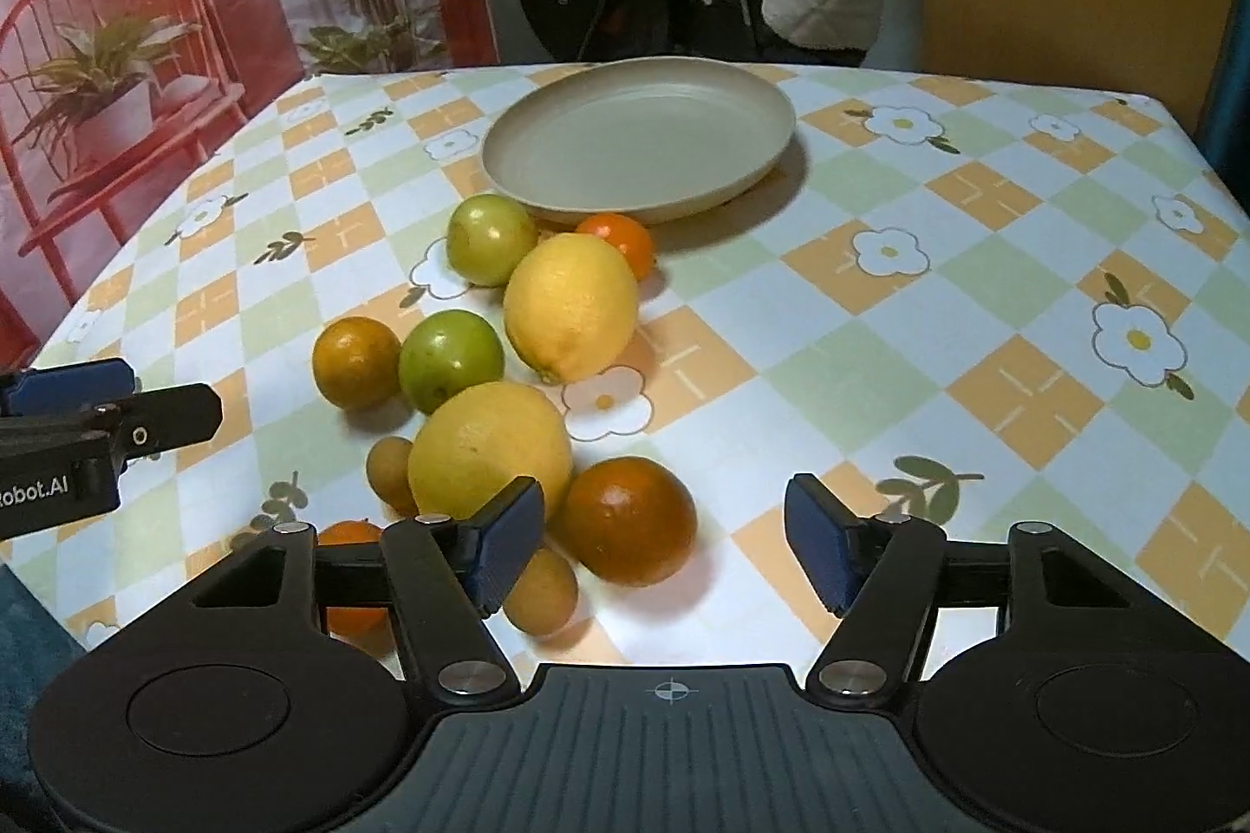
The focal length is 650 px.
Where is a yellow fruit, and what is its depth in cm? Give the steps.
Position in the image: (570, 303)
Edges: (539, 246), (603, 368)
Apparent span = √((603 − 539)² + (368 − 246)²) = 138 px
Physical span ≈ 5.8 cm
Distance from the camera = focal length × physical span / apparent span = 650 × 5.8 / 138 = 27.3 cm
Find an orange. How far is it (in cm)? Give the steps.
Position in the image: (628, 518)
Edges: (567, 495), (694, 547)
Apparent span = √((694 − 567)² + (547 − 495)²) = 137 px
Physical span ≈ 4.4 cm
Distance from the camera = focal length × physical span / apparent span = 650 × 4.4 / 137 = 20.9 cm
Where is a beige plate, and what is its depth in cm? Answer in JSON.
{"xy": [647, 139], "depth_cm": 40.8}
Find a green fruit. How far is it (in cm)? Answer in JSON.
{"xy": [450, 354], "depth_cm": 25.0}
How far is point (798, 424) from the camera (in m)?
0.256
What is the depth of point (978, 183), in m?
0.354
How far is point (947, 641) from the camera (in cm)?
16.9
